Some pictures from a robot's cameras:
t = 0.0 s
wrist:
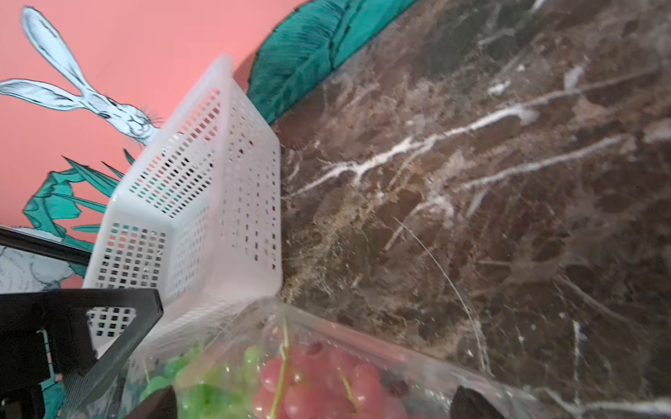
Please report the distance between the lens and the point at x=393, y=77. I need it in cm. 31.5
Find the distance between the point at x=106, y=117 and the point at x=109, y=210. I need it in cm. 13.3
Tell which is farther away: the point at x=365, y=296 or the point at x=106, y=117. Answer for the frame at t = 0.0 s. point at x=106, y=117
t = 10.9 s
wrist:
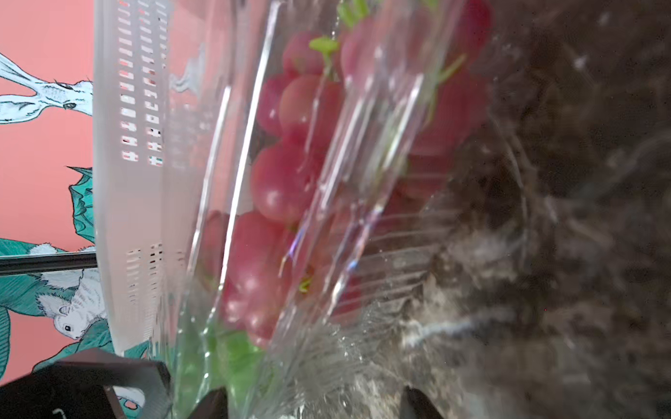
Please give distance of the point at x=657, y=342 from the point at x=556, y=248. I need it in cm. 2.4
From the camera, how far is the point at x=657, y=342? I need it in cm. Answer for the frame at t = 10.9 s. 7.1
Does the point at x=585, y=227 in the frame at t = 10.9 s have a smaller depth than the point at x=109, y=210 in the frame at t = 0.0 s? yes
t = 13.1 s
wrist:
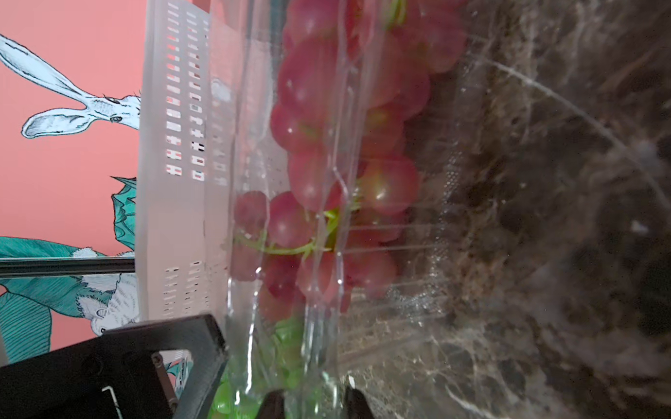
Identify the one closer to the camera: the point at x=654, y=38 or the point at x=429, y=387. point at x=654, y=38
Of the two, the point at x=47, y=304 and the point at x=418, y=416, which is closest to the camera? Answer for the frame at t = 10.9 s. point at x=418, y=416
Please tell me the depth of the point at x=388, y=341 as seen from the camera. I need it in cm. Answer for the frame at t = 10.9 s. 13.5
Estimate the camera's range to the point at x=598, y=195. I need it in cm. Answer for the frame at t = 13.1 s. 8.4
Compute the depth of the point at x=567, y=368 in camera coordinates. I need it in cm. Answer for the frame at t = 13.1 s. 8.8
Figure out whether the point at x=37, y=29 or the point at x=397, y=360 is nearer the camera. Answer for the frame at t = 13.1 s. point at x=397, y=360
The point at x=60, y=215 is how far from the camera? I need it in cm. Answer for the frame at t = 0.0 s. 66.9
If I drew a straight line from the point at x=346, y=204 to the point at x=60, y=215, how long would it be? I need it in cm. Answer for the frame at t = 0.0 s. 71.8
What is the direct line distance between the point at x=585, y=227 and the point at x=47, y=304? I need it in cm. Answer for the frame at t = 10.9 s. 101.4
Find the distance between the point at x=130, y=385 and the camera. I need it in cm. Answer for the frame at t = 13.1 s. 12.4
